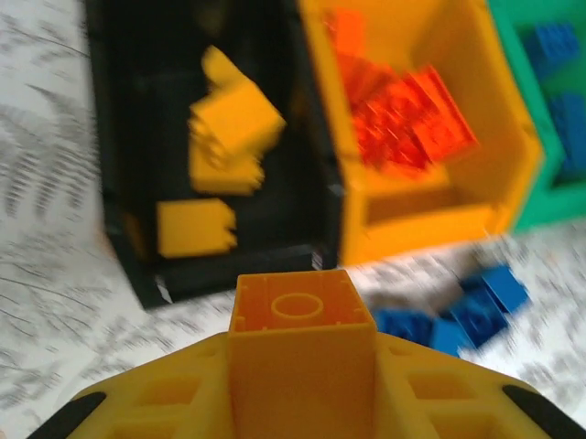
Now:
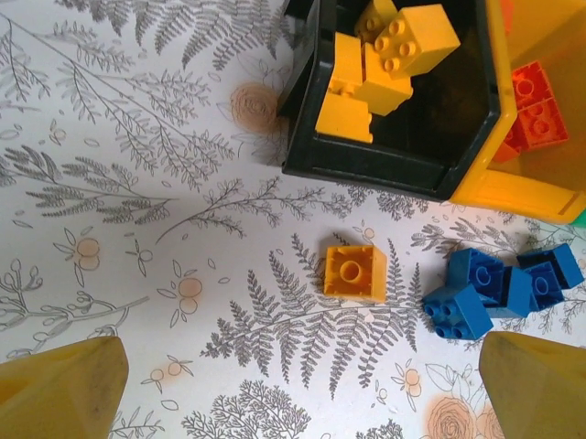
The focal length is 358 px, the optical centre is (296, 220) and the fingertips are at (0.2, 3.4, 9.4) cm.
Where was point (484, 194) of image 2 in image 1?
[377, 248]
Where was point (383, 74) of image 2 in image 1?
[213, 170]
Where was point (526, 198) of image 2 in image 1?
[434, 234]
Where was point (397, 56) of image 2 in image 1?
[211, 155]
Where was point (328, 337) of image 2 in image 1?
out of view
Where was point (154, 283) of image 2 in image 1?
out of view
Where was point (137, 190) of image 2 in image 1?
[25, 366]
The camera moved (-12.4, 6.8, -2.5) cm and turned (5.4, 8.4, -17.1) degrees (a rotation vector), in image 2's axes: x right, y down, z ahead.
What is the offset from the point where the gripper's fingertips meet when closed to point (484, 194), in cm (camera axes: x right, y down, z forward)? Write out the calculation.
Same point in image 1: (377, 248)
Lens distortion: small
With the camera's turn undone = (377, 248) rotated by (-5.4, -8.4, 17.1) degrees = (308, 296)
Disparity in x = 308 - 484 = -176 px
Pixels from centre = 308 - 296 = 12 px
Depth = (focal length * move right - pixels from centre * move ahead) / disparity = (358 * (-12.4) - 12 * (-2.5)) / (-176) = (-4439.2 - (-30)) / (-176) = -4409.2 / (-176) = 25.1 cm
Right of the camera: about 13.4 cm
Down from the camera: about -1.8 cm
From the fingertips = (right, down, depth) - fingertips = (13.4, -1.8, 25.1) - (0.2, 3.4, 9.4) = (13.2, -5.2, 15.7) cm
Would the fingertips close on that exact spot? no
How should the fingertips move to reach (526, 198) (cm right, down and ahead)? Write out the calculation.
Same point in image 1: (434, 234)
Lens distortion: small
With the camera's turn undone = (434, 234) rotated by (-5.4, -8.4, 17.1) degrees = (364, 298)
Disparity in x = 364 - 526 = -162 px
Pixels from centre = 364 - 296 = 68 px
Depth = (focal length * move right - pixels from centre * move ahead) / disparity = (358 * (-12.4) - 68 * (-2.5)) / (-162) = (-4439.2 - (-170)) / (-162) = -4269.2 / (-162) = 26.4 cm
Right of the camera: about 17.2 cm
Down from the camera: about -1.6 cm
From the fingertips = (right, down, depth) - fingertips = (17.2, -1.6, 26.4) - (0.2, 3.4, 9.4) = (17.0, -5.0, 17.0) cm
Would the fingertips close on that exact spot? no
